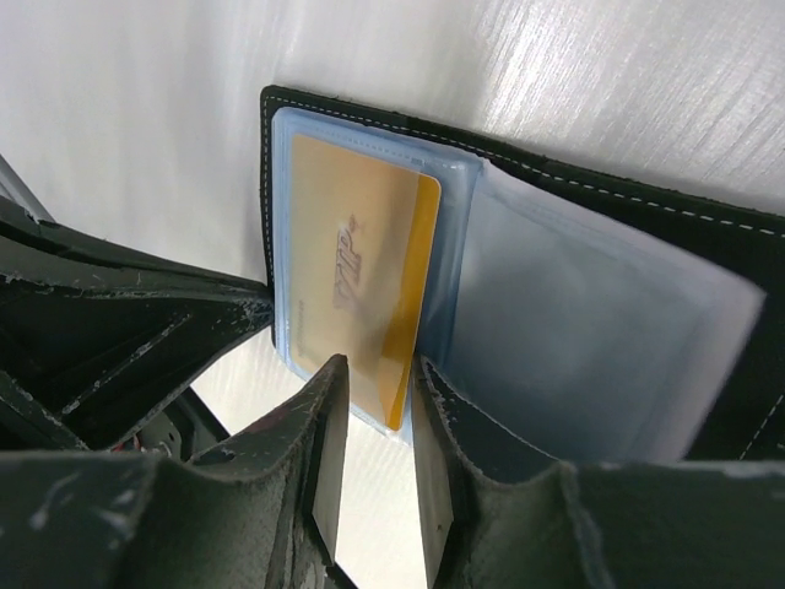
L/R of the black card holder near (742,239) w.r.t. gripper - right
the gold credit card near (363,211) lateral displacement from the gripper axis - left by 4 mm
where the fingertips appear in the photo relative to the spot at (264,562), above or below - above
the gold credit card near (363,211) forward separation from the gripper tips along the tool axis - 25 mm
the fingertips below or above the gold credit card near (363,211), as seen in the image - below
